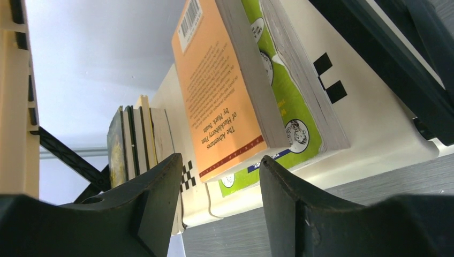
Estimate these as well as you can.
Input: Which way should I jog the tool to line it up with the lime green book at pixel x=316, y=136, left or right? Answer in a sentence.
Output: With the gripper as reference, the lime green book at pixel x=316, y=136 sits to the right.
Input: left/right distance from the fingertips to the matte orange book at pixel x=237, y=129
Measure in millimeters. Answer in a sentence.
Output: The lateral move that lines the hand up with the matte orange book at pixel x=237, y=129 is 13 mm to the right.
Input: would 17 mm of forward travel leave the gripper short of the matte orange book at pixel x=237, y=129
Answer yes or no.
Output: yes
